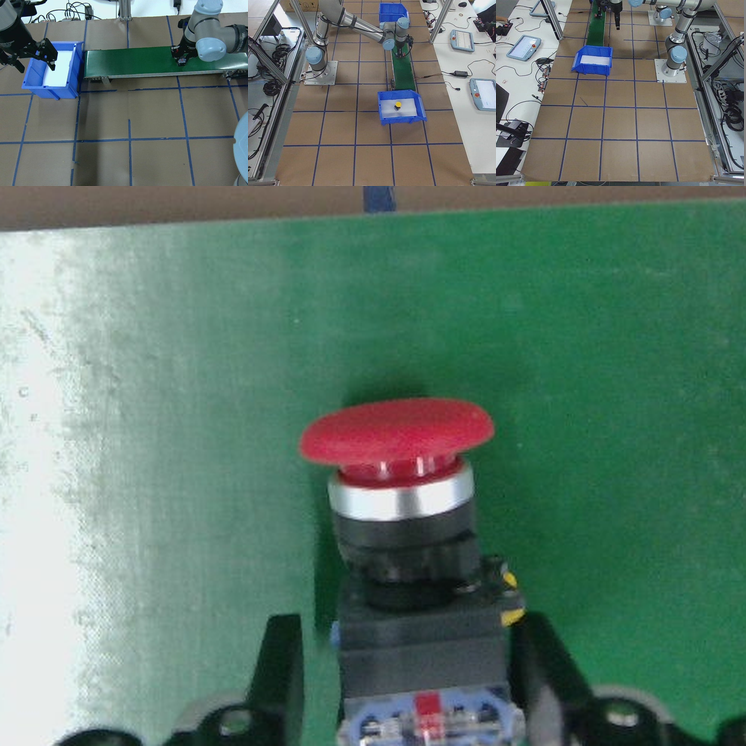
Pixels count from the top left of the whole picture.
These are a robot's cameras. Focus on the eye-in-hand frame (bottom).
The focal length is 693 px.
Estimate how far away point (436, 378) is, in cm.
15.9
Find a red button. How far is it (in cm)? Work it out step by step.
Location: (396, 436)
Edges: (301, 449), (492, 434)
Apparent span = √((492 - 301)² + (449 - 434)²) = 192 px
Physical span ≈ 4.1 cm
Distance from the camera = focal length × physical span / apparent span = 693 × 4.1 / 192 = 14.8 cm
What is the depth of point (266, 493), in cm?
16.3
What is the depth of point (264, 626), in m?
0.166
